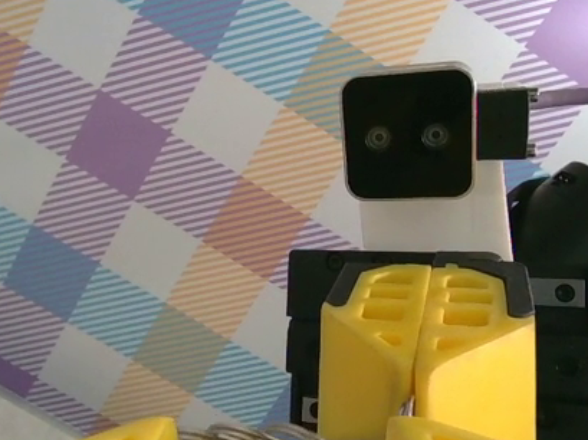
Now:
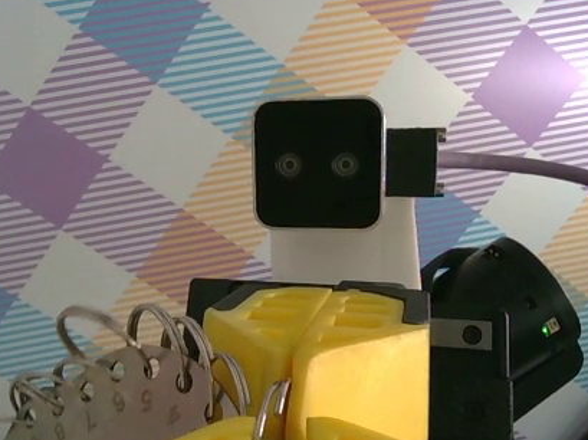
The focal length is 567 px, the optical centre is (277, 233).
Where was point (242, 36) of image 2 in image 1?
[288, 6]
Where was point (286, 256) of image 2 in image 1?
moved
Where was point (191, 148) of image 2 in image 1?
[247, 118]
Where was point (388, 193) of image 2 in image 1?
moved
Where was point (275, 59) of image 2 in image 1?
[321, 26]
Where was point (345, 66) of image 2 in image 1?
[391, 27]
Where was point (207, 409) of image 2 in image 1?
on the gripper
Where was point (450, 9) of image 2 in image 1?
out of view
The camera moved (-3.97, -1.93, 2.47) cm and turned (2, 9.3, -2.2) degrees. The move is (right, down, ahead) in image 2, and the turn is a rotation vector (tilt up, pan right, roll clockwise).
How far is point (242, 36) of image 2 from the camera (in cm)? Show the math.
In image 1: (288, 6)
Lens distortion: small
Without the rotation = (288, 6) rotated by (-2, -9.3, 2.2) degrees = (204, 26)
Shift in x = 204 - 242 = -38 px
Pixels from centre = 204 - 277 = -73 px
Depth = (focal length * move right - pixels from centre * move ahead) / shift = (567 * (-3.97) - (-73) * 2.47) / (-38) = (-2250.99 - (-180.31)) / (-38) = -2070.68 / (-38) = 54.5 cm
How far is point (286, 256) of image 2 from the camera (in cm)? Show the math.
In image 1: it moved, so can't triangulate
Depth by eye ~ 19.4 cm
